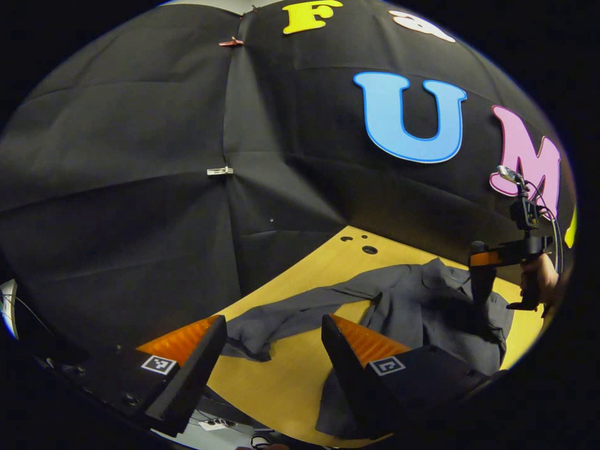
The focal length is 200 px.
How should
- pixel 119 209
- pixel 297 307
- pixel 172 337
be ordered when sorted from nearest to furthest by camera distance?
pixel 172 337
pixel 297 307
pixel 119 209

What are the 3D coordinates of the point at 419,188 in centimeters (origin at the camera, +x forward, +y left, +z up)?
(52.9, -36.8, 12.7)

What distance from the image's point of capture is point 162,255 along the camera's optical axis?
560 millimetres

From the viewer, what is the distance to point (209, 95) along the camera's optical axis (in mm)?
525

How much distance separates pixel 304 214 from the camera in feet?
2.683

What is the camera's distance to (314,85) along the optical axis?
0.528m

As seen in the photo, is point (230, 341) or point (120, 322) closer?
point (230, 341)

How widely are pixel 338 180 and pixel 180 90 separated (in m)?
0.680

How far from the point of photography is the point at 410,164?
0.504 m

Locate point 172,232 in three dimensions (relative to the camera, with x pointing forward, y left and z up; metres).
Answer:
(0.575, 0.428, -0.026)

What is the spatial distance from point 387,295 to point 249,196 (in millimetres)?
610

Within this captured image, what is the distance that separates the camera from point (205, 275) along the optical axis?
0.700m

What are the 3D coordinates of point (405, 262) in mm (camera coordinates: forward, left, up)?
(578, -346, -132)

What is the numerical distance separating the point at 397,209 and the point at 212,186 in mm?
650

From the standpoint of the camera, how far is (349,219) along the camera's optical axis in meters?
0.801

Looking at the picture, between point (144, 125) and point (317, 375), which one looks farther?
point (144, 125)

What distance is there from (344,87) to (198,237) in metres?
0.773

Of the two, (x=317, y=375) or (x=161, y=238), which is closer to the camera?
(x=317, y=375)

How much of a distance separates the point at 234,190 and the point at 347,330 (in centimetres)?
70.1

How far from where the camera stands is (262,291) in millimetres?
431

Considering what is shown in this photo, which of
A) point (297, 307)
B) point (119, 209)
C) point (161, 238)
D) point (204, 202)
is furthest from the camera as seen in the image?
point (204, 202)

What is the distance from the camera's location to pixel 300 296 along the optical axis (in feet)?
1.303

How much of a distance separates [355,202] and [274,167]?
34.5cm
